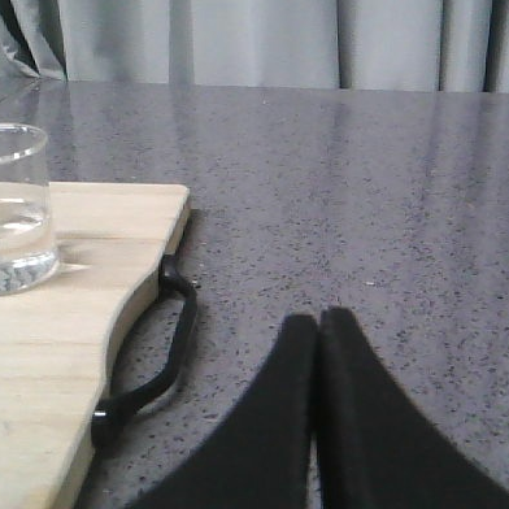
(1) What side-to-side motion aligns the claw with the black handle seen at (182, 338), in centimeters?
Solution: Should be 5.5 centimeters to the left.
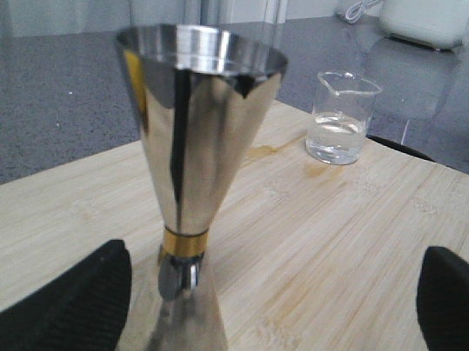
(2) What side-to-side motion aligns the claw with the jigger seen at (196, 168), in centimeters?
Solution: Should be 2.2 centimeters to the left.
